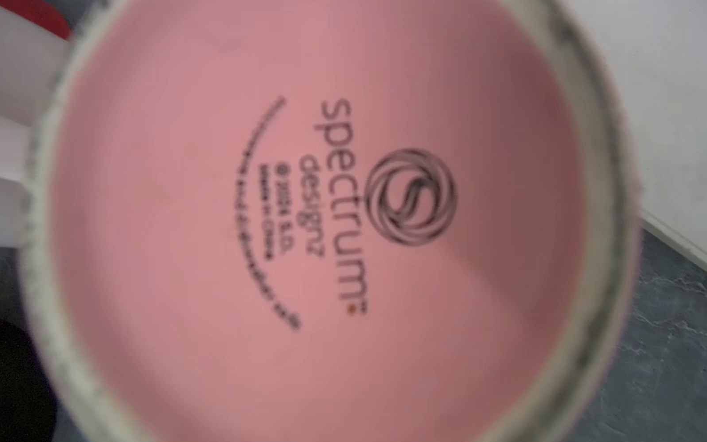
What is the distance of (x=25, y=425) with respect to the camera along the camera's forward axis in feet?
0.484

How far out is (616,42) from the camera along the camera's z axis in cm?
14.7

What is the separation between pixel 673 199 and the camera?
0.140 metres

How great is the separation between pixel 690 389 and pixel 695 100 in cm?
13.2

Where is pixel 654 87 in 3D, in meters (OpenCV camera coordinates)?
(0.153, -0.063, 0.144)

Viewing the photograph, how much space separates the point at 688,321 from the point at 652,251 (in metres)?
0.035

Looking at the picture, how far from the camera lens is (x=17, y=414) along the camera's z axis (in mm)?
145

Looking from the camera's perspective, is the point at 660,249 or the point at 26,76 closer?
the point at 26,76

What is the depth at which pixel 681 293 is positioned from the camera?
0.140m

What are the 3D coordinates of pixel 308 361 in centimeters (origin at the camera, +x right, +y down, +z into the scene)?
(-0.6, 1.7, 4.0)

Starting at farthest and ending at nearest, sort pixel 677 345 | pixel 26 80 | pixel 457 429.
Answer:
pixel 677 345 > pixel 26 80 > pixel 457 429

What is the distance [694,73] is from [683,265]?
9.2 centimetres

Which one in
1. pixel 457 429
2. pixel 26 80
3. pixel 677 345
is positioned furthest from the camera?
pixel 677 345

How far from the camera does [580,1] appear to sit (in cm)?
15.0

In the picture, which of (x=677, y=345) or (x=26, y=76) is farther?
(x=677, y=345)

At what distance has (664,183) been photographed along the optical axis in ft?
0.462

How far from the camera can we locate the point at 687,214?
5.48 inches

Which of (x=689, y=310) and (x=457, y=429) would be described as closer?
(x=457, y=429)

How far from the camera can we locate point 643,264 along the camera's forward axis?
14.2 centimetres

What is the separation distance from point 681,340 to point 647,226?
53mm

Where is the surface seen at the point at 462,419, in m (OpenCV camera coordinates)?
(0.013, 0.022, 0.036)
